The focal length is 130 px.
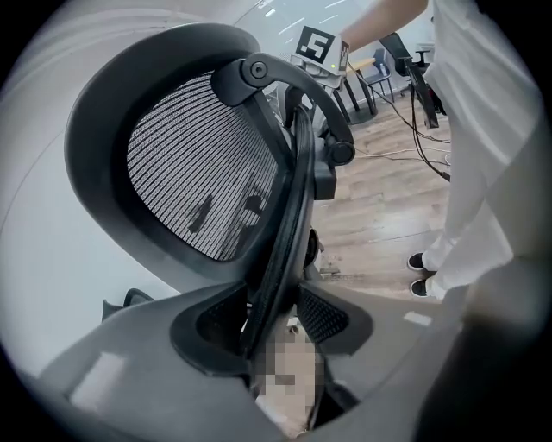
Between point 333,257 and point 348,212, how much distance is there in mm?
432

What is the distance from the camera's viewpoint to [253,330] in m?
0.075

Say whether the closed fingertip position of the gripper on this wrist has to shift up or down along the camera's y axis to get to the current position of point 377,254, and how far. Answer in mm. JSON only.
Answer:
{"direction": "down", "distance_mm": 206}

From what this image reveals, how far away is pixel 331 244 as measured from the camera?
1.055 m

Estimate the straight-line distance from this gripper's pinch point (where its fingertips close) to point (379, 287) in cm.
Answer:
94.7

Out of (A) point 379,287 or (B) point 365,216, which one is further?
(B) point 365,216

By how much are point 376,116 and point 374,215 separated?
175.4cm

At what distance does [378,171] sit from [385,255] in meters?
0.828

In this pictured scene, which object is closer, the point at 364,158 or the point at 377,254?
the point at 377,254

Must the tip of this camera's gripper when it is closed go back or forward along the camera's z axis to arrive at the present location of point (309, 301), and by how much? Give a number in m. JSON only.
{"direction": "back", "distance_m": 0.025}

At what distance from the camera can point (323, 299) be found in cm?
7.1

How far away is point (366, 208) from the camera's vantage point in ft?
3.220

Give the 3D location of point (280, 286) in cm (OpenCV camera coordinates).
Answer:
(0.5, 5.1, 9.0)

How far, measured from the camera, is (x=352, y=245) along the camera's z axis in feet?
3.040

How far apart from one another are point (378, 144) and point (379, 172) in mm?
477

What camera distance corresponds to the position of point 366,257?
80.4 centimetres

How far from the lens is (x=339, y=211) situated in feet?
3.836

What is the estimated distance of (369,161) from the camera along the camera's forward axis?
1162 millimetres

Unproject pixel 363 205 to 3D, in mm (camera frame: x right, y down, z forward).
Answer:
(793, -105, 1013)

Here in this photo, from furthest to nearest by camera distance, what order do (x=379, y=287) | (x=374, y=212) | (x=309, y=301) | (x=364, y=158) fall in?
(x=364, y=158) > (x=374, y=212) > (x=379, y=287) > (x=309, y=301)

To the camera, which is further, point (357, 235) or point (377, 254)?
point (357, 235)

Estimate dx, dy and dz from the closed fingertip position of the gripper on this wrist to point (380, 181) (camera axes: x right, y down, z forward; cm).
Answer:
(98.4, -38.8, 87.2)

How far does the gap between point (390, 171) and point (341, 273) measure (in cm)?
104.7

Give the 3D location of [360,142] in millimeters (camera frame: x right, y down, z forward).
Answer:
(1134, -997, 1379)

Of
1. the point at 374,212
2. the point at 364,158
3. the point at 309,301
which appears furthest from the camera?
the point at 364,158

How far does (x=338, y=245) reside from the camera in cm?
100.6

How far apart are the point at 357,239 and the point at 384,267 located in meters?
0.292
